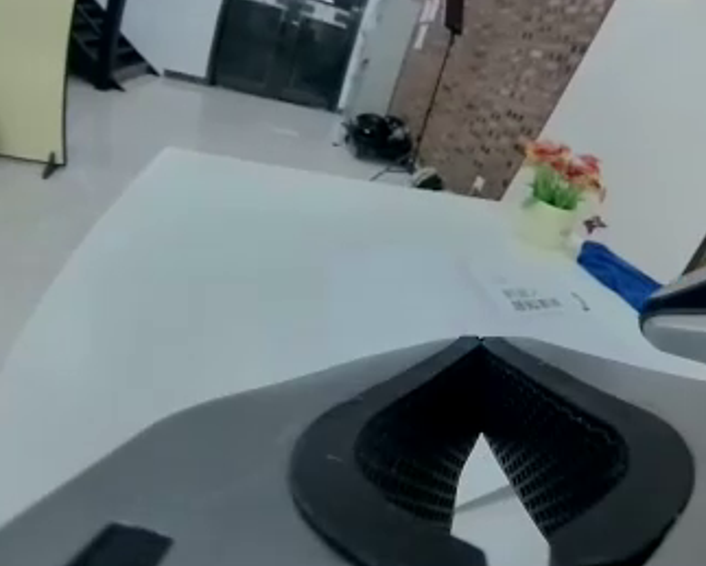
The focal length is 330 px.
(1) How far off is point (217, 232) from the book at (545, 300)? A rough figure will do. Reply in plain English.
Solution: The book at (545, 300) and point (217, 232) sit about 0.4 metres from each other.
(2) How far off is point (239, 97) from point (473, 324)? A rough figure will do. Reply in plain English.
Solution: Point (473, 324) and point (239, 97) sit about 4.8 metres from each other.
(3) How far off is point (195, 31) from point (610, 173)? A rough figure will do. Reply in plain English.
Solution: Point (610, 173) and point (195, 31) sit about 5.1 metres from each other.
